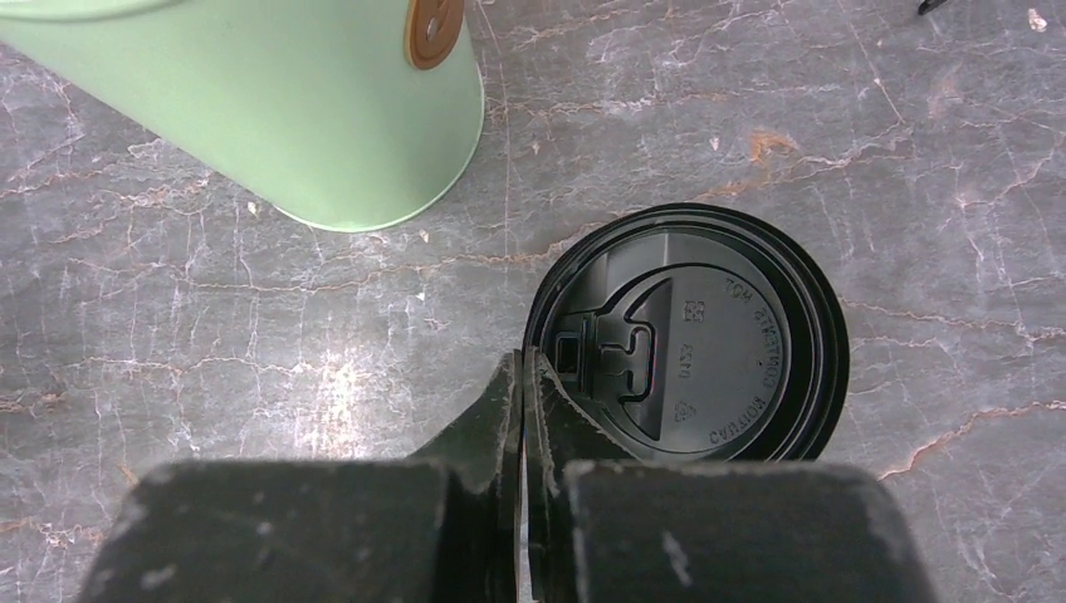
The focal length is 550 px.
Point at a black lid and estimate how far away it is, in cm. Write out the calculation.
Pixel: (686, 323)
Endpoints: (527, 331), (845, 331)
Span in the image = 845 − 527 = 318 px
Actual span ≈ 9.5 cm
Depth = focal length × actual span ÷ span in the image = 550 × 9.5 ÷ 318 = 16.4 cm
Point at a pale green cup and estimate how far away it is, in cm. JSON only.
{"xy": [275, 84], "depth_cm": 11.6}
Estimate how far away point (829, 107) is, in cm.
22.1
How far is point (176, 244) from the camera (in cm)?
22.0
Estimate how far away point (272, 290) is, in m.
0.217
